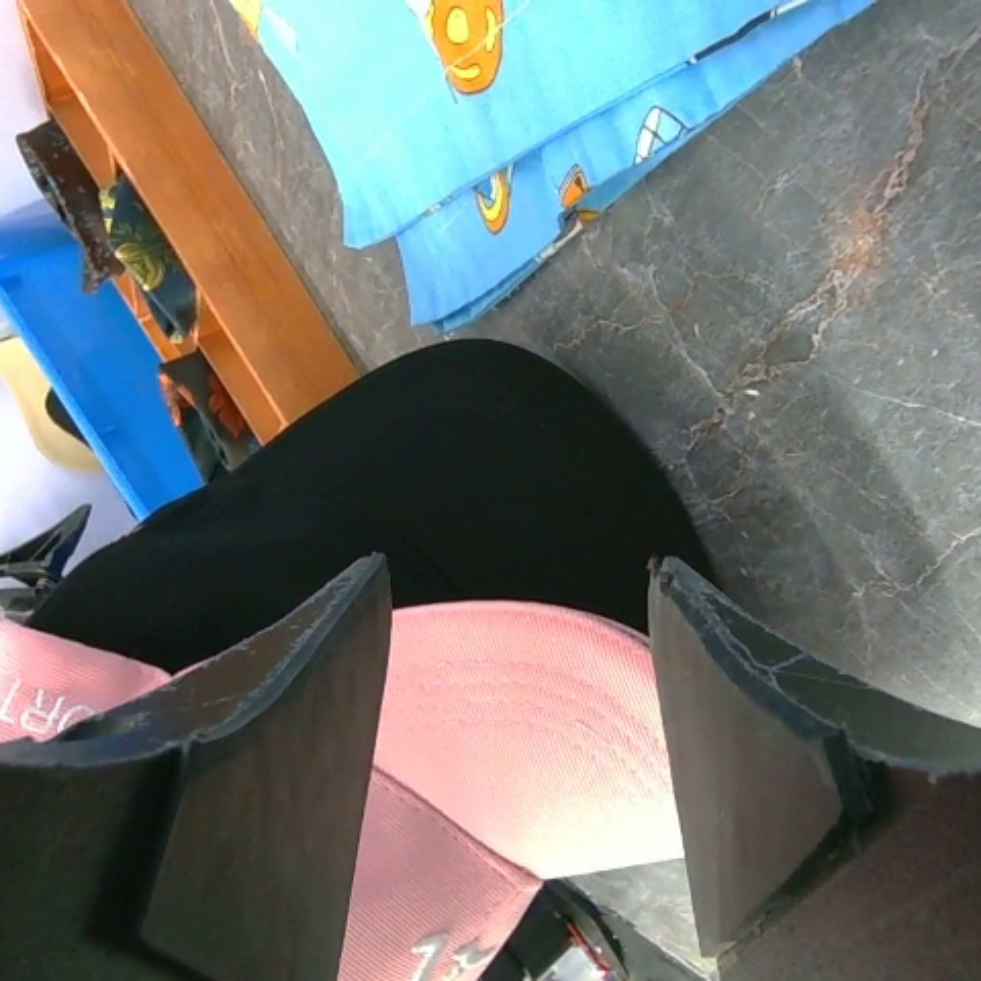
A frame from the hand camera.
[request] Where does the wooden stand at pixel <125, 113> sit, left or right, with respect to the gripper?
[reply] From what I can see, left.
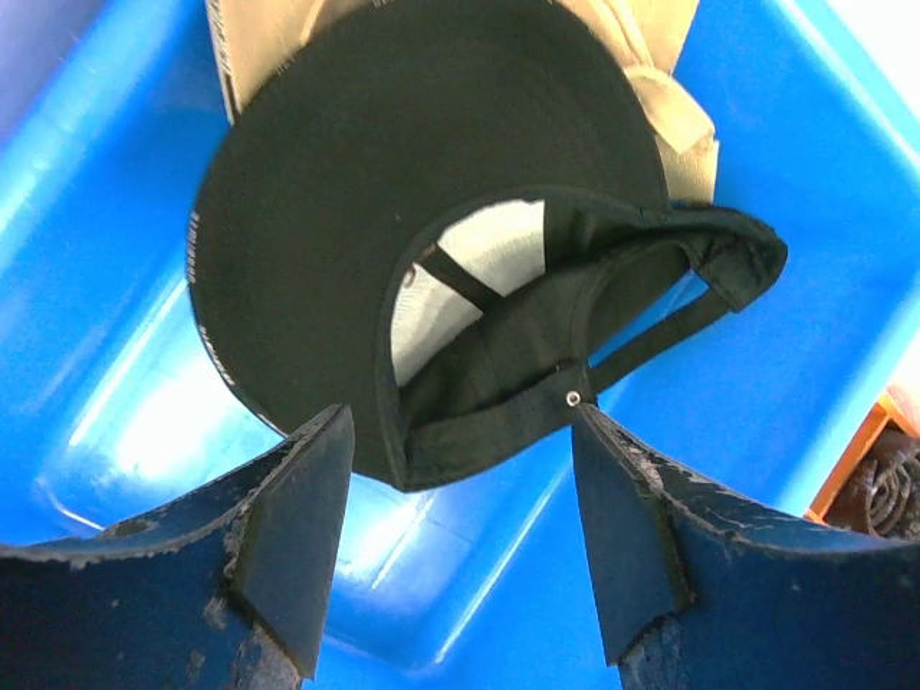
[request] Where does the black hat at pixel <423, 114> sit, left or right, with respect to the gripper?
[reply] From what I can see, left.
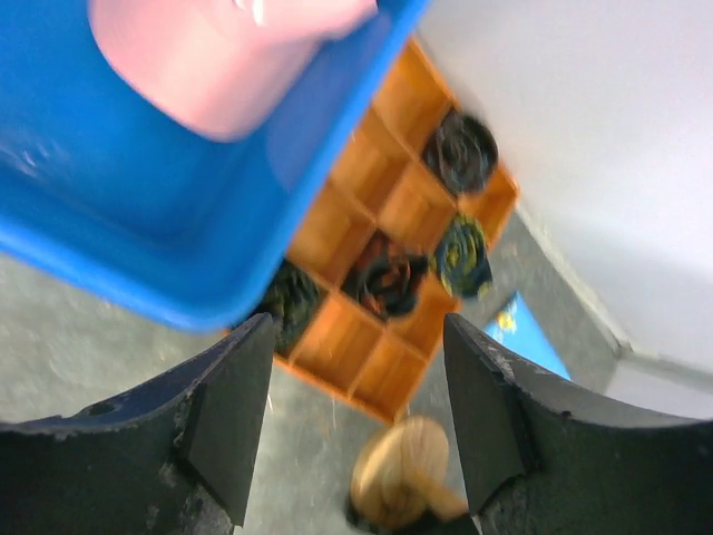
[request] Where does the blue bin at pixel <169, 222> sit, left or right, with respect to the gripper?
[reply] From what I can see, left.
